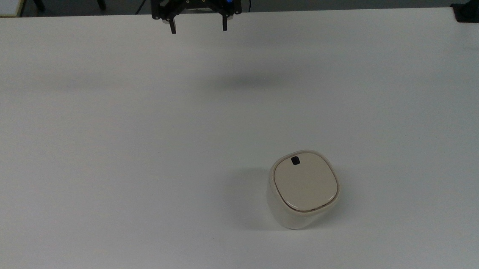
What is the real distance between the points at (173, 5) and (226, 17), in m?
0.092
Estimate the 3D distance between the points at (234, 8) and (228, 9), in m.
0.014
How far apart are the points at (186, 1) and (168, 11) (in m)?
0.048
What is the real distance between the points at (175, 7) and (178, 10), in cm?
0.7
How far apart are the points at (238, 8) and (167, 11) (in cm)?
12.1
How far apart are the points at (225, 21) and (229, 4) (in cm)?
3.0
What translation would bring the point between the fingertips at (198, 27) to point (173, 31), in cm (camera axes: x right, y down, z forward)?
-4.4, 1.1, -1.3
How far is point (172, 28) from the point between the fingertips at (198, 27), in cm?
5.0
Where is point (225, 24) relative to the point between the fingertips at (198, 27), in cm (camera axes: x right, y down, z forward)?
5.0, -0.2, -1.2
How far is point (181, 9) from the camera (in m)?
0.624
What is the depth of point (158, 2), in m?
0.610
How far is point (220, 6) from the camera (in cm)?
63.1
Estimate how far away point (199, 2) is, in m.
0.620
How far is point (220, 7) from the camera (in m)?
0.634
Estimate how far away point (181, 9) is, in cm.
62.2
